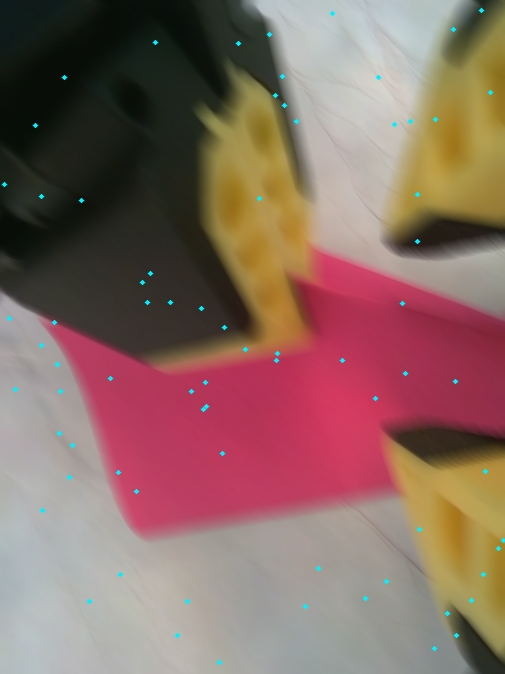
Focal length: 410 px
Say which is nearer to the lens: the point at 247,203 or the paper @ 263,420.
point at 247,203
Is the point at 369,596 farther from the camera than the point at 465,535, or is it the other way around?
point at 369,596
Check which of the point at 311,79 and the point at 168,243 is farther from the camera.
point at 311,79
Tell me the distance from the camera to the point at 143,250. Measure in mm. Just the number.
64
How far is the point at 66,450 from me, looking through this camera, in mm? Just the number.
207
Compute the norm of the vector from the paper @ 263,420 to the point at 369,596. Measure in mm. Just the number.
62
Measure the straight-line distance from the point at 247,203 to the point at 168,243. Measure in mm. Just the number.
22
